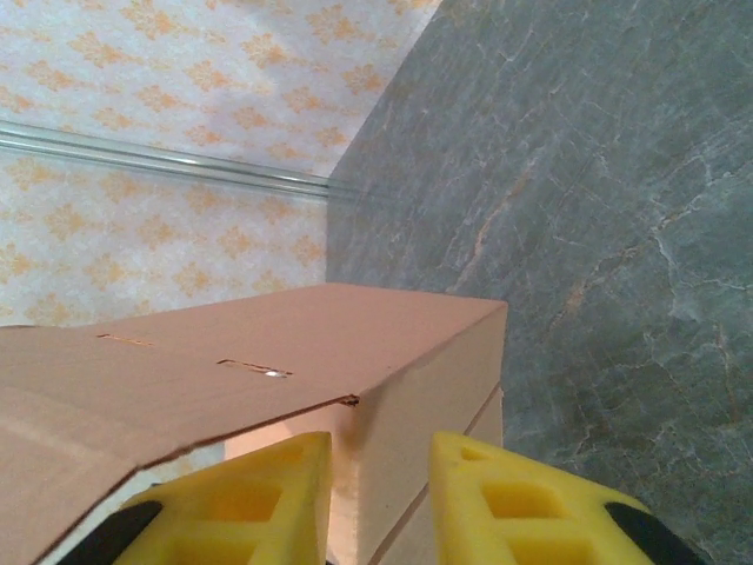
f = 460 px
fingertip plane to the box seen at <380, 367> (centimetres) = 2
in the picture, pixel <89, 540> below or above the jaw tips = below
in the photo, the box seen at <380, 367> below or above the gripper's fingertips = above
